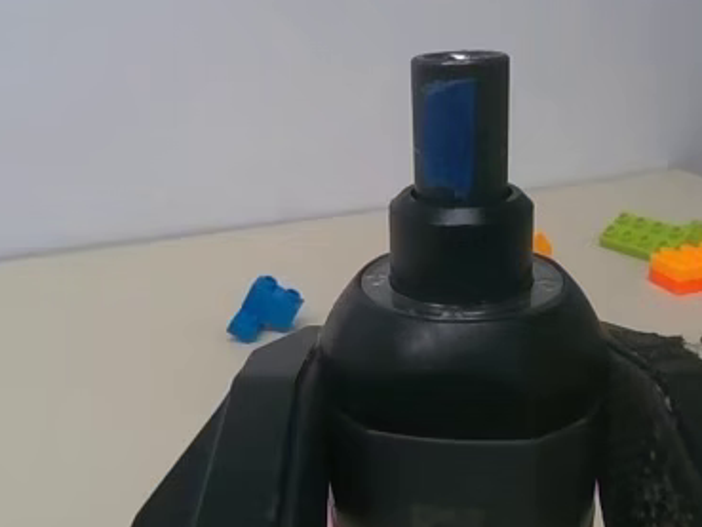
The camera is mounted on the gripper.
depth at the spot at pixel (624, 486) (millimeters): 78
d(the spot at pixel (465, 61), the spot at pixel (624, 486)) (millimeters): 47
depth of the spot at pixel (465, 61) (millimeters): 74
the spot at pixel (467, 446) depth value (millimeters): 76
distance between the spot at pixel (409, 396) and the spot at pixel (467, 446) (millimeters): 8
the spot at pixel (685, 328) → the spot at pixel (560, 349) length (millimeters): 442
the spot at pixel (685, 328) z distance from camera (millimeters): 473
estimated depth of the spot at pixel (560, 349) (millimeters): 77
